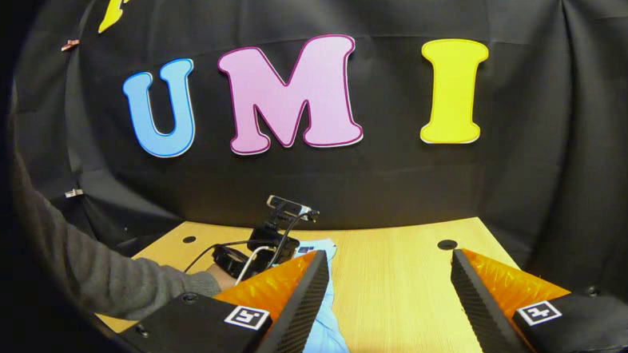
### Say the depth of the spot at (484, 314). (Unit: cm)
Its depth is about 7.1 centimetres.

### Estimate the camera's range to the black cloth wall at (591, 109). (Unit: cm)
It's roughly 34.0 centimetres from the lens.

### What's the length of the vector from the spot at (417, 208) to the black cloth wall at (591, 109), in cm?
I'd say 60.5 centimetres.

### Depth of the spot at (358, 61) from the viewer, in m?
It's about 0.513 metres away.

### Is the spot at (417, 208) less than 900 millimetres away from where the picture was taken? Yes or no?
yes

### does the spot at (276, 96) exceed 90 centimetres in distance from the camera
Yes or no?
no

